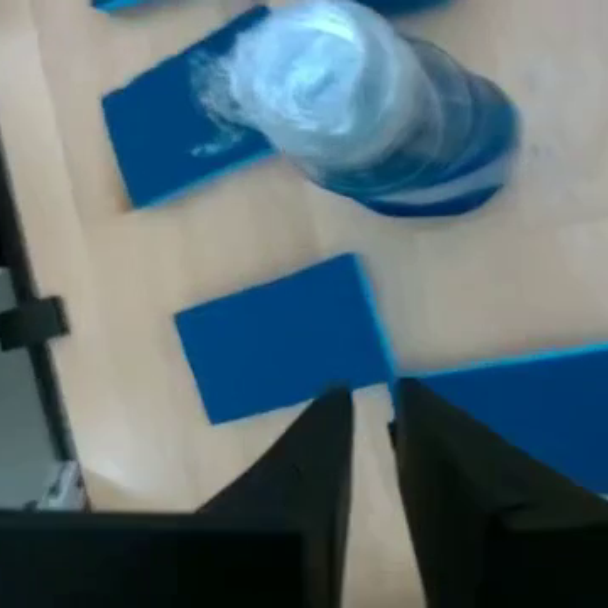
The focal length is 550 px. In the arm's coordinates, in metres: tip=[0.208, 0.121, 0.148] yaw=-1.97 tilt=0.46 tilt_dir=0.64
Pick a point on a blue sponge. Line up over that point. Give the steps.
Blue sponge: at (284, 340)
Where the gripper would land: (469, 308)
Gap right in the image ≈ -0.085 m
Gap up in the image ≈ -0.019 m
Image right, in the arm's axes = (cos(yaw), sin(yaw)) = (cos(-1.97), sin(-1.97)) = (-0.389, -0.921)
Image up, in the arm's axes = (-sin(yaw), cos(yaw)) = (0.921, -0.389)
Move = gap right * image right + gap up * image up = -0.085 * (-0.389, -0.921) + (-0.019) * (0.921, -0.389) = (0.016, 0.086) m
Goal = tip + move = (0.208, 0.121) + (0.016, 0.086) = (0.224, 0.207) m
Distance to move = sqrt(0.016^2 + 0.086^2) = 0.087 m
Already lined up (within 0.02 m)? 0.087 >= 0.02, so no
